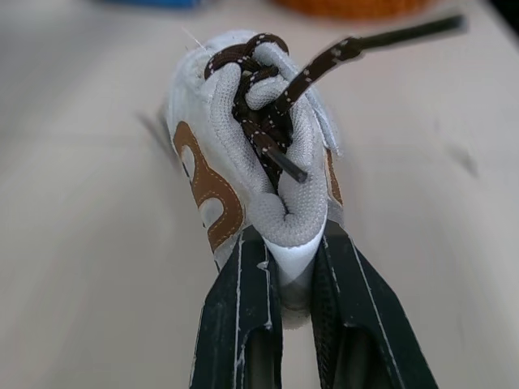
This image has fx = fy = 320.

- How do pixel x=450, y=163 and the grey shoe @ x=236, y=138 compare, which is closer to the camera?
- the grey shoe @ x=236, y=138
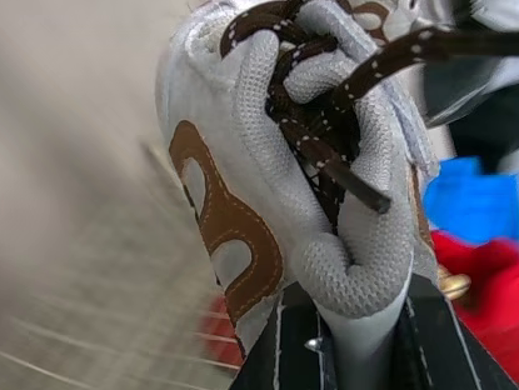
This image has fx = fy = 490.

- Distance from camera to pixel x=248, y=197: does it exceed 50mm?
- yes
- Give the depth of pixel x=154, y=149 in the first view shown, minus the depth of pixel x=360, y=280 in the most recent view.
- 119mm
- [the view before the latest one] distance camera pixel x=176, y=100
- around 132mm
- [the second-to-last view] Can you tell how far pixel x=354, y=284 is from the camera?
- around 64mm
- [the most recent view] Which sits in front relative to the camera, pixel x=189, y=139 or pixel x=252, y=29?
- pixel x=252, y=29
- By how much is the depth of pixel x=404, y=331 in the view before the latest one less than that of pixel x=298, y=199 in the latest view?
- 25mm
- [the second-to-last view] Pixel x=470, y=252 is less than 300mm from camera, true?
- yes
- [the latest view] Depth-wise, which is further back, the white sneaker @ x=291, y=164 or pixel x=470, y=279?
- pixel x=470, y=279
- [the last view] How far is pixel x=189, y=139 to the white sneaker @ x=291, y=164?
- around 45mm
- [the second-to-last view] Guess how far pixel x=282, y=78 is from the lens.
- around 101mm
